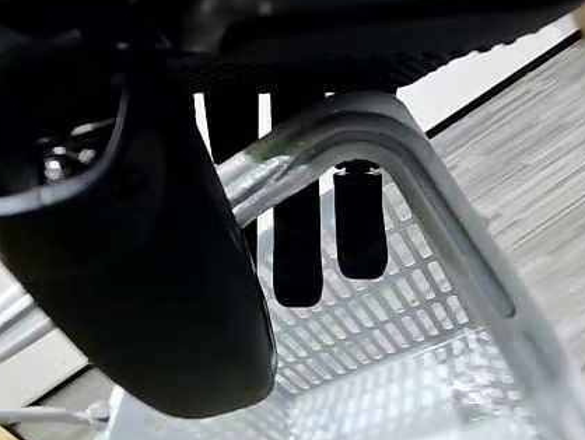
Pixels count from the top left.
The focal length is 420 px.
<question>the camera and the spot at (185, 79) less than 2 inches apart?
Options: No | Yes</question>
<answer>No</answer>
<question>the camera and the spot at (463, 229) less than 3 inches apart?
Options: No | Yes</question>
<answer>No</answer>
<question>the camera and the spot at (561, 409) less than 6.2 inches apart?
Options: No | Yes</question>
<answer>Yes</answer>
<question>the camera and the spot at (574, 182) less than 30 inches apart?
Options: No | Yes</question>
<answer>No</answer>
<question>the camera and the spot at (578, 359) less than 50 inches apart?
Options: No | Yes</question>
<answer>Yes</answer>
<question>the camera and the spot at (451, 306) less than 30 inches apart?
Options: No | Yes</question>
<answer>Yes</answer>
